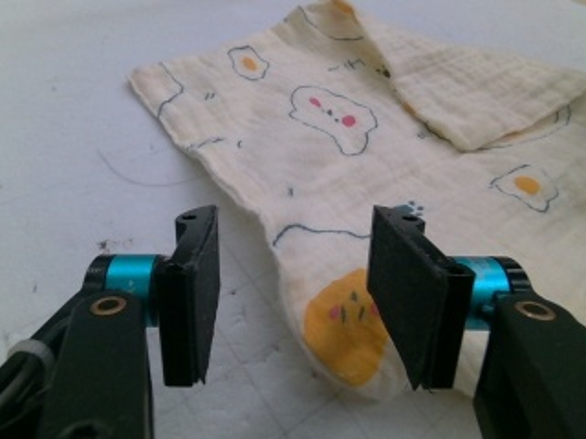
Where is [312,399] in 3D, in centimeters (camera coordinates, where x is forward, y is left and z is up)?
(12.5, -0.6, -5.6)

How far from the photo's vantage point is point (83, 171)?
169mm

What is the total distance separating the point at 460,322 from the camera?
0.07m

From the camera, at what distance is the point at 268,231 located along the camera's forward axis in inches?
6.01

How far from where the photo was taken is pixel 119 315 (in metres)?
0.06

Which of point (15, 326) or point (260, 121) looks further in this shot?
point (260, 121)

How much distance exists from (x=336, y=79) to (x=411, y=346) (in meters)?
0.19

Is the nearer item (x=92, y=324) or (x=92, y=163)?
(x=92, y=324)

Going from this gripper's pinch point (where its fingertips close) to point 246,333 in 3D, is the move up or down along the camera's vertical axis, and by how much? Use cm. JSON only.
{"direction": "down", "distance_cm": 3.2}

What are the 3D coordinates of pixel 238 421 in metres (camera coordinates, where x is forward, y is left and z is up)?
(0.117, 0.016, -0.060)

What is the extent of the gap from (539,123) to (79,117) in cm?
24.5

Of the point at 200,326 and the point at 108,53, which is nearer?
the point at 200,326

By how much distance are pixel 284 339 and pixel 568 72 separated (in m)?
0.23

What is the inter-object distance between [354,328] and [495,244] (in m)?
0.09

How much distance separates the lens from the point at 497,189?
0.19 metres

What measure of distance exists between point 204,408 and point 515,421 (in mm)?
85

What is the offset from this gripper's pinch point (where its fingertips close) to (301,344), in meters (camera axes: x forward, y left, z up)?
(0.019, -0.003, -0.034)

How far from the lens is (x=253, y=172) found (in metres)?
0.18

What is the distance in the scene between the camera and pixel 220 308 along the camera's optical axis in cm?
13.9

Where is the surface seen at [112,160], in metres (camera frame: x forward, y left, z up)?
(0.176, 0.083, 0.027)

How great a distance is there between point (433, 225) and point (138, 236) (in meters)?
0.12

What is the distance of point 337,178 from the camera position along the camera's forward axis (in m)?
0.19

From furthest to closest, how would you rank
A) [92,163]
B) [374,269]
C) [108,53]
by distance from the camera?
[108,53], [92,163], [374,269]

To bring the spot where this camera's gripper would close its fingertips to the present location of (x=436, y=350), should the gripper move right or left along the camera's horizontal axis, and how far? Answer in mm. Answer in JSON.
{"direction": "right", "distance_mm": 27}

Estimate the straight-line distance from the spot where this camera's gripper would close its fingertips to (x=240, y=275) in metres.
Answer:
0.04

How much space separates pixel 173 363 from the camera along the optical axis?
75mm

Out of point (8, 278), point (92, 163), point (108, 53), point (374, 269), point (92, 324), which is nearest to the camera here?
point (92, 324)
